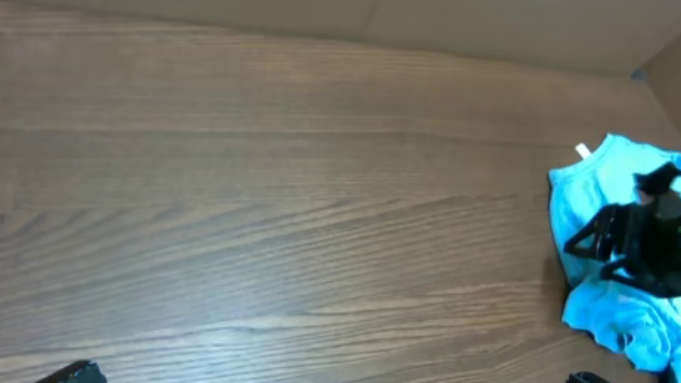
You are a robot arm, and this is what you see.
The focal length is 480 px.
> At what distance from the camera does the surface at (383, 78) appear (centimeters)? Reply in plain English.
The camera sees the surface at (383, 78) at a depth of 68.4 cm.
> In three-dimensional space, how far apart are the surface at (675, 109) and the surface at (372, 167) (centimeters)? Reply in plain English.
A string stretched from the surface at (675, 109) to the surface at (372, 167) would measure 75.0 cm.
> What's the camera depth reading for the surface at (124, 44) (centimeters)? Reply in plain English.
The estimated depth of the surface at (124, 44) from the camera is 54.1 cm.
